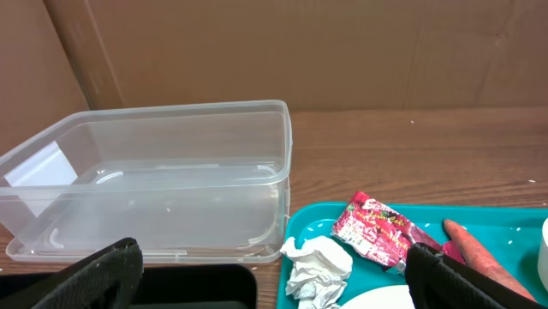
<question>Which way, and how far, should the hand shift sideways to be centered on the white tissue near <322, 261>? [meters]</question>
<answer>About 0.043 meters to the right, I think.</answer>
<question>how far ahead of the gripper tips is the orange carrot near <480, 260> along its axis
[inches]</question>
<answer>About 4.4 inches.</answer>
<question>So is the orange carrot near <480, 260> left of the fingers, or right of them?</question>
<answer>I'm going with right.</answer>
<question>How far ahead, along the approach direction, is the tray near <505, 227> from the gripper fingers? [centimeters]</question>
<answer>16.6 centimeters.</answer>
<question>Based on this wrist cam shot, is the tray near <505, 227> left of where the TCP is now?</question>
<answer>no</answer>
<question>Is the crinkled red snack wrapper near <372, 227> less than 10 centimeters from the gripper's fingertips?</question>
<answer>no</answer>
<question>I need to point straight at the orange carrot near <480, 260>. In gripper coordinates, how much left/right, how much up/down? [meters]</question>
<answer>The sideways and vertical offset from the gripper's axis to the orange carrot near <480, 260> is 0.187 meters to the right and 0.122 meters down.</answer>
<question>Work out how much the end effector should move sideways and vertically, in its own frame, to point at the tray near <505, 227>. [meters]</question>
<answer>The alignment correction needed for the tray near <505, 227> in gripper coordinates is 0.254 meters to the right and 0.132 meters down.</answer>
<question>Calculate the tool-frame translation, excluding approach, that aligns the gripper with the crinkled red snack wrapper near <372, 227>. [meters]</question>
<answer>Move 0.103 meters to the right and 0.124 meters down.</answer>
